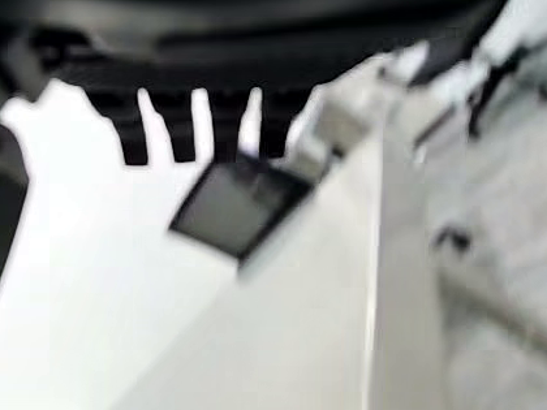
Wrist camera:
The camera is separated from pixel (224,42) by 6.0 centimetres.
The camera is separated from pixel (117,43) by 5.8 centimetres.
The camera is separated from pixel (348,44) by 6.5 centimetres.
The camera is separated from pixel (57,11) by 5.1 centimetres.
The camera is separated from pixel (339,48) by 6.6 centimetres.
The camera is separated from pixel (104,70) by 6.9 centimetres.
